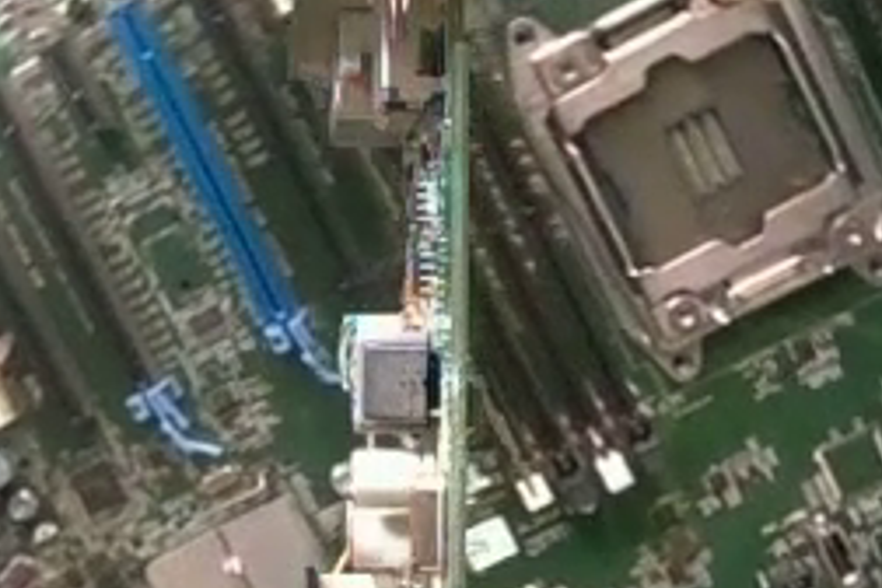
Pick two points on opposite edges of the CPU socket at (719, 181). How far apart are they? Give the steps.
Physical size ≈ 8.4 cm
Edge pixels: (634, 3), (777, 299)
Size in pixels = √((777 − 634)² + (299 − 3)²) = 329 px
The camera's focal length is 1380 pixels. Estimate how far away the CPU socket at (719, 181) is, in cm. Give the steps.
Distance = focal length × physical size / size in pixels = 1380 × 8.4 / 329 = 35.2 cm
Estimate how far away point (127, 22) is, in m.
0.35
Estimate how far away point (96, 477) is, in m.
0.37
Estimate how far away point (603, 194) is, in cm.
35.3
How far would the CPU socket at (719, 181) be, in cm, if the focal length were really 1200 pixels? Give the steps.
Distance = focal length × physical size / size in pixels = 1200 × 8.4 / 329 = 30.6 cm
